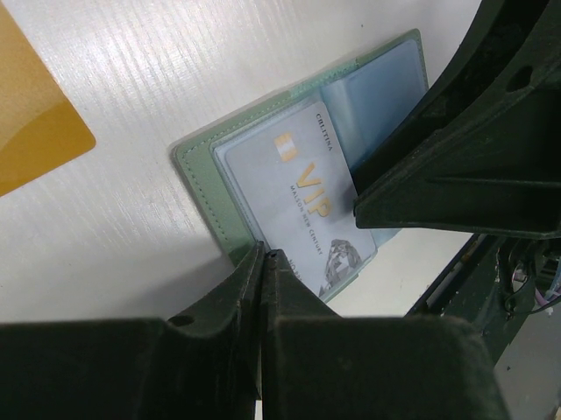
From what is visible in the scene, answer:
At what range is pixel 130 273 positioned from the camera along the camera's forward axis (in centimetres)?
12.4

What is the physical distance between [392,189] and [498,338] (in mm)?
282

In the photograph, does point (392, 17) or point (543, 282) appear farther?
point (543, 282)

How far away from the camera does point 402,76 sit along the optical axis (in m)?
0.187

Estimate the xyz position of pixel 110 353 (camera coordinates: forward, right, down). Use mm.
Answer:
(31, -16, 13)

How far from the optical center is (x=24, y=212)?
0.104 metres

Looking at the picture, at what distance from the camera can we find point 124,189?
0.120 metres

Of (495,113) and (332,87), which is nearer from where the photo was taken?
(495,113)

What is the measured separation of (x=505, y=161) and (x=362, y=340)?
13.5cm

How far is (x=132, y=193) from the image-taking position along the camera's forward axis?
12.1 cm

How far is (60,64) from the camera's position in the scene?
0.342 feet

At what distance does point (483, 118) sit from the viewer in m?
0.123

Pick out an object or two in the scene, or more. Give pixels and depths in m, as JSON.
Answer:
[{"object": "golden card", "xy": [35, 115], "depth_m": 0.102}]

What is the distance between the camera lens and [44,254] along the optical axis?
10.8 cm

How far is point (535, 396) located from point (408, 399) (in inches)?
21.66

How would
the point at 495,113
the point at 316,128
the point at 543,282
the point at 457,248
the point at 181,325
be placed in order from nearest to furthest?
the point at 181,325 → the point at 495,113 → the point at 316,128 → the point at 457,248 → the point at 543,282

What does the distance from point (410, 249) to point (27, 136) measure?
0.689 ft

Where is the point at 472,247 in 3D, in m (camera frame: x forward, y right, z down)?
(0.293, 0.163, 0.028)
